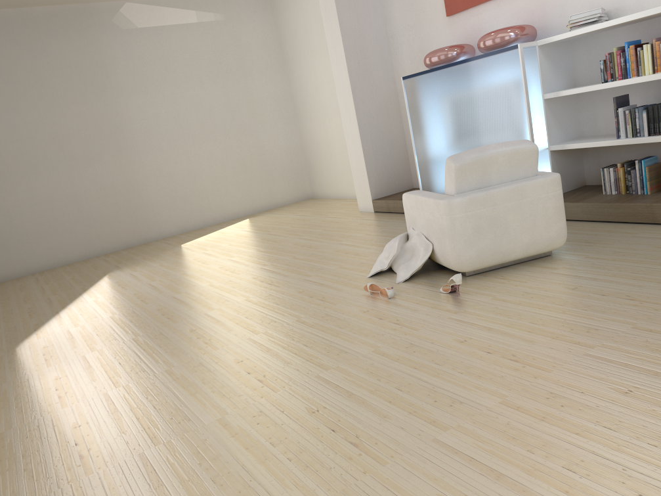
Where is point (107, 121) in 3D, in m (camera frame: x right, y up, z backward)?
(-3.32, 1.88, -8.69)

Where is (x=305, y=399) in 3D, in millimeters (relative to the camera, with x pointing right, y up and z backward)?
(-117, -709, -2719)

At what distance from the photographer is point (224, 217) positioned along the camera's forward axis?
9.73m

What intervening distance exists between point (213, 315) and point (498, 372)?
2.44 metres

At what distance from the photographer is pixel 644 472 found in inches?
70.0

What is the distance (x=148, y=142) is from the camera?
9.01m

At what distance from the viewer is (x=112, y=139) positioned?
28.7 ft

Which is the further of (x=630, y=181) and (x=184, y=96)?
(x=184, y=96)

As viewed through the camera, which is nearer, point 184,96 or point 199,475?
point 199,475

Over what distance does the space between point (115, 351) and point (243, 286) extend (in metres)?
1.34

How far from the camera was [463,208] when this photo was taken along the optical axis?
3.87 m

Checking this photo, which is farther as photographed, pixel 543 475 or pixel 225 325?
pixel 225 325

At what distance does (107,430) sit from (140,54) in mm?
7359

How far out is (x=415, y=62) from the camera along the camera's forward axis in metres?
7.19

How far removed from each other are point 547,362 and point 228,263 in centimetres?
419

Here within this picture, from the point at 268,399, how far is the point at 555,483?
1.41 metres

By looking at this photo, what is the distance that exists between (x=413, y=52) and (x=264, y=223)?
3.21 meters

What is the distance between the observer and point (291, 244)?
656cm

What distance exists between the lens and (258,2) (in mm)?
9736

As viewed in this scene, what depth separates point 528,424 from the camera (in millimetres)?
2158

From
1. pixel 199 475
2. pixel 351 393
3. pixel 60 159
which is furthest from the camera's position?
pixel 60 159

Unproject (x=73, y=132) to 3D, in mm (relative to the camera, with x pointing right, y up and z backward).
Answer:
(-3737, 1677, -8459)

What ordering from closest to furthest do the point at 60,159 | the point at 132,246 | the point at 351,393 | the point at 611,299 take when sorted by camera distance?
the point at 351,393 < the point at 611,299 < the point at 60,159 < the point at 132,246
